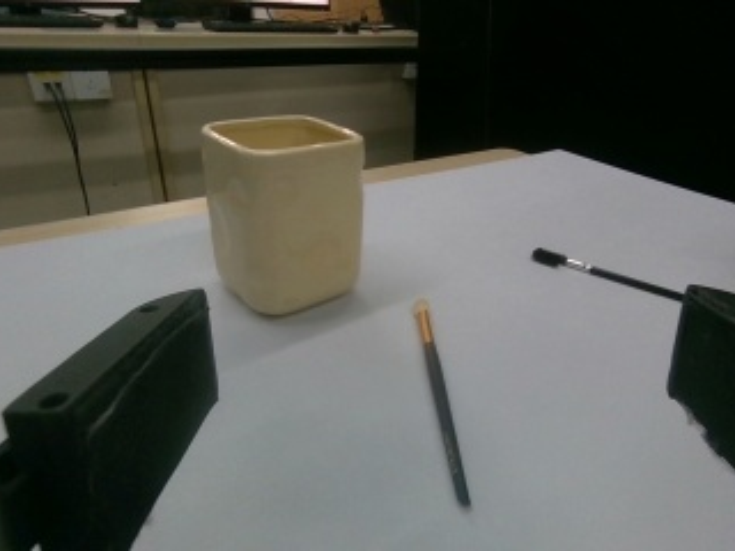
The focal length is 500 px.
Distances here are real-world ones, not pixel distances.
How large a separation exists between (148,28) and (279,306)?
1482 millimetres

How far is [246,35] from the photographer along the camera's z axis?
139.6 centimetres

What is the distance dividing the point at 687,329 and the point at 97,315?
332 mm

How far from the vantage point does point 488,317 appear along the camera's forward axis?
335 mm

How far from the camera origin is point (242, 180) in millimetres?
278

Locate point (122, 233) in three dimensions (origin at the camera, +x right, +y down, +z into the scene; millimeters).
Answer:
(-206, -36, 431)

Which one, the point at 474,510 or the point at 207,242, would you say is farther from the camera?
the point at 207,242

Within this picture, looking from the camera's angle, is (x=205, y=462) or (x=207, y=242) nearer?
(x=205, y=462)

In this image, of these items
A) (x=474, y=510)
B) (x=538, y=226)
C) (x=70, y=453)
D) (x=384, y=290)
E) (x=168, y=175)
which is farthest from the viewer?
(x=168, y=175)

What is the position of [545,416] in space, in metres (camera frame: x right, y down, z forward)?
(0.093, 0.074, 0.254)

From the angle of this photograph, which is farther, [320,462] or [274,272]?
[274,272]

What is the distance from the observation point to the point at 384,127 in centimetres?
192.4

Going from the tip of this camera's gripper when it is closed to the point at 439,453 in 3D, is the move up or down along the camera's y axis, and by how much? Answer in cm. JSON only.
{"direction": "down", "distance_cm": 7.6}

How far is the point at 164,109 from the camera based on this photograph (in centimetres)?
143.9

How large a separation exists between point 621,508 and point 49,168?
1489 millimetres

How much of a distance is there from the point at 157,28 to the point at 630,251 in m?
1.52

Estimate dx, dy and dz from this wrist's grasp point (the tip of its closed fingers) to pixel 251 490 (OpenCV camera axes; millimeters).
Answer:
(-65, 84, 102)

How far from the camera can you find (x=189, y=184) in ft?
5.15

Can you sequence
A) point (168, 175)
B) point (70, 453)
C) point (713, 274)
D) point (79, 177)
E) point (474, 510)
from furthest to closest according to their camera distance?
point (168, 175), point (79, 177), point (713, 274), point (474, 510), point (70, 453)

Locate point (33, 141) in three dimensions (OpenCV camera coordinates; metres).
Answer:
(-0.825, -0.333, 1.269)

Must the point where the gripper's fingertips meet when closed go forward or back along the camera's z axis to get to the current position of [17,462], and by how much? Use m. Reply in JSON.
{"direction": "back", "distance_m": 0.054}

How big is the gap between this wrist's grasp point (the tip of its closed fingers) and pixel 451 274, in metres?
0.28

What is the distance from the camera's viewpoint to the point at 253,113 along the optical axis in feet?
5.23

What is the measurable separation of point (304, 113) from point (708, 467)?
1.65m

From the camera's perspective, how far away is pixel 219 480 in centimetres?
21.8

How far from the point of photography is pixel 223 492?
21.3 centimetres
